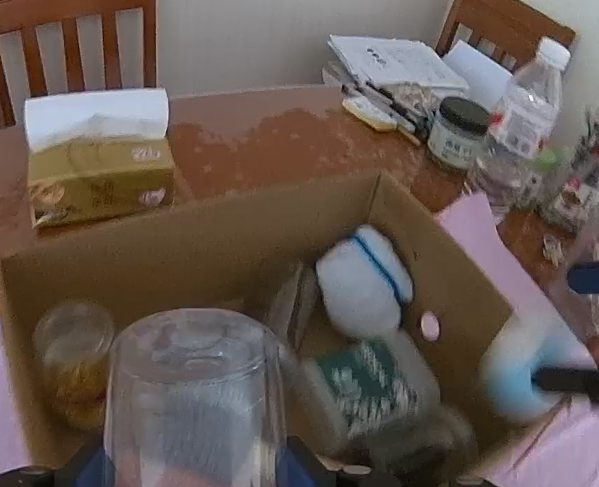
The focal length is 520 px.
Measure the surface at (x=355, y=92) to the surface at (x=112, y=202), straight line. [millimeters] They're about 420 mm apart.
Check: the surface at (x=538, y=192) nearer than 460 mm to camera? No.
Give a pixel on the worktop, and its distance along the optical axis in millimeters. (x=259, y=135), 604 mm
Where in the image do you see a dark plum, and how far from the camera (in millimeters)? I can't tell, because I don't see any dark plum.
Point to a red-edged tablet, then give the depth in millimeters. I can't tell, because I don't see any red-edged tablet.
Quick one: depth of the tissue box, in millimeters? The camera is 416 mm from the tissue box.
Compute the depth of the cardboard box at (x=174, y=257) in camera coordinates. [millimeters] Looks like 339 mm.
